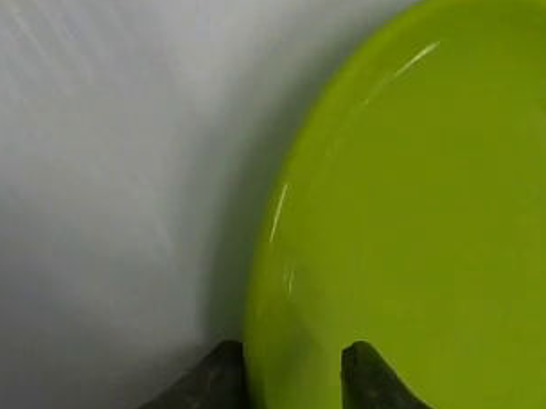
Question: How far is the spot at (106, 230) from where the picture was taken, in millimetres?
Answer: It's roughly 134 mm from the lens.

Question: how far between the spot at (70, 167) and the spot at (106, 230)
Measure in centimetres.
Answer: Approximately 1.3 cm.

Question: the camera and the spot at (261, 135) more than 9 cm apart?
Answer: Yes.

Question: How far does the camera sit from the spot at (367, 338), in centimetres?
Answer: About 16.3 cm.

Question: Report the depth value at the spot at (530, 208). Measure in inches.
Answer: It's roughly 7.5 in from the lens.

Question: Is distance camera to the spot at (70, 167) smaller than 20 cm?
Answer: Yes.

